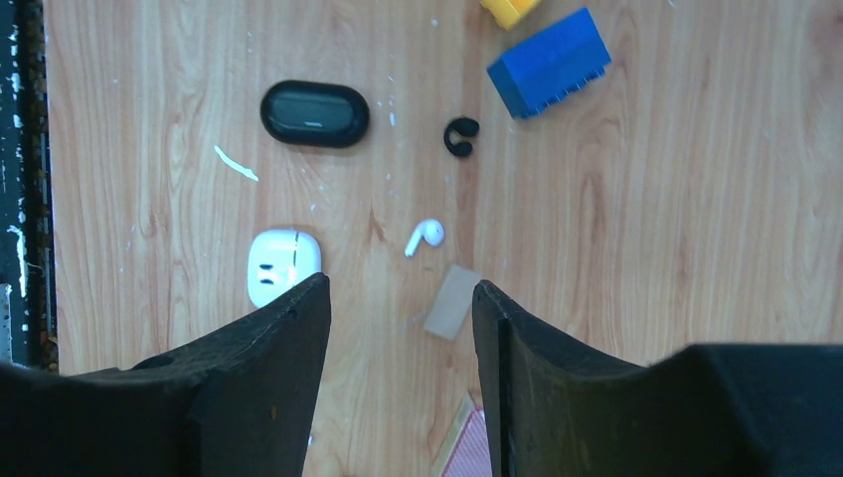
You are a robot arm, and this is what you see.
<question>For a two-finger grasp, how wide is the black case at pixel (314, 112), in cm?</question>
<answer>3.8cm or so.</answer>
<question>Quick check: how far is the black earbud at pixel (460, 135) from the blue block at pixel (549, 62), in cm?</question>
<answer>approx 7.2cm</answer>
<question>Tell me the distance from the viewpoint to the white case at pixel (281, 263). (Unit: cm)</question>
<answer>The camera is 26.4cm from the white case at pixel (281, 263).</answer>
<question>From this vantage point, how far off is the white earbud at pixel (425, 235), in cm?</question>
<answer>The white earbud at pixel (425, 235) sits about 29.0cm away.</answer>
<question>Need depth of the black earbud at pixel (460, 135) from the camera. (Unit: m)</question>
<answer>The black earbud at pixel (460, 135) sits about 0.293m away.</answer>
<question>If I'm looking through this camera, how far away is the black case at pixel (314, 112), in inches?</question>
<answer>It's roughly 10.2in from the lens.</answer>
